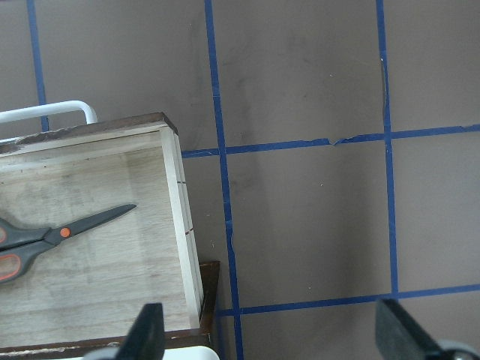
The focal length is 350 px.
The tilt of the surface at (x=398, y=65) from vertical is 90 degrees.
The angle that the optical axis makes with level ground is 85 degrees.
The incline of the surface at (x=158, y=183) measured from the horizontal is 7 degrees.
